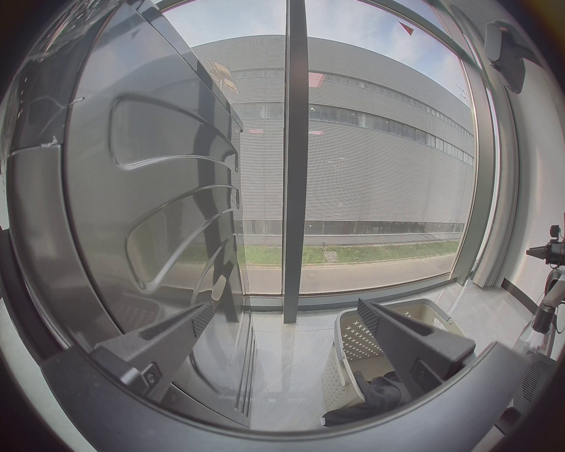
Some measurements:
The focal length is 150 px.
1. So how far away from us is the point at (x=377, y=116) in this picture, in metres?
Looks like 0.543 m.
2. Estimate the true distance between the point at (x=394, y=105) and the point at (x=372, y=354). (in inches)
About 44.4 in apart.
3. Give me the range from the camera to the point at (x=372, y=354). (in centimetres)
44.4 cm from the camera.
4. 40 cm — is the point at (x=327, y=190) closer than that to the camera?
nope
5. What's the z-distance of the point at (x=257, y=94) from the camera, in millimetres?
Depth: 509 mm.
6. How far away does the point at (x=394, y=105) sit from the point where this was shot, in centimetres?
Close to 51.8 cm.
